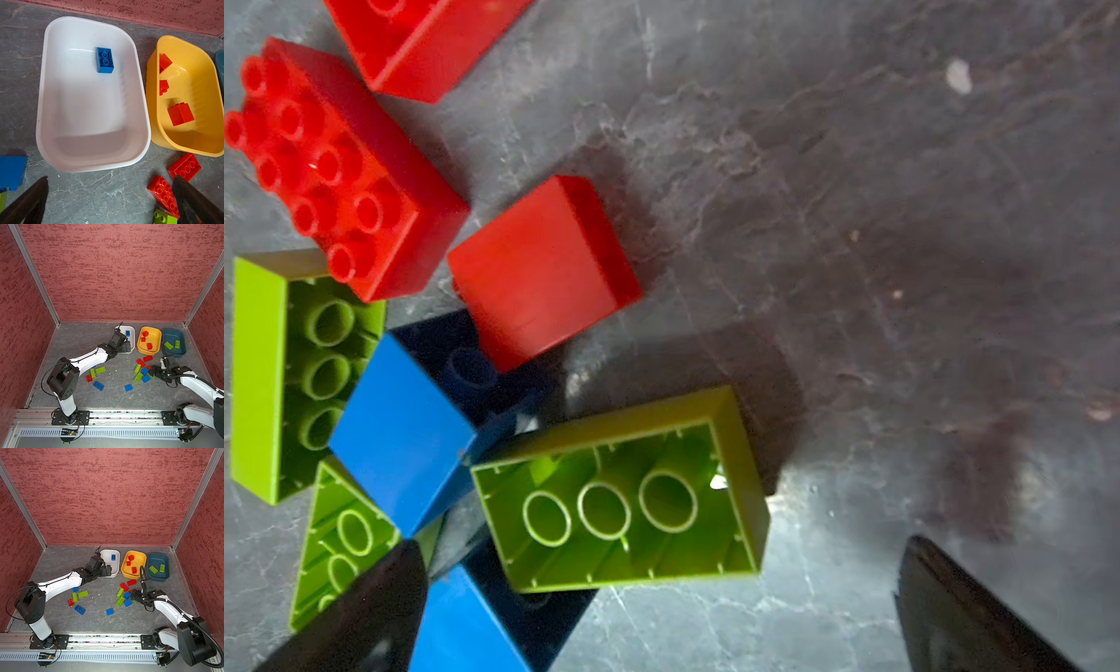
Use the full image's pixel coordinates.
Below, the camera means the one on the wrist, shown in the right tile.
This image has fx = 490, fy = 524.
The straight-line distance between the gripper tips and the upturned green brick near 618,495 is 2.2 centimetres.
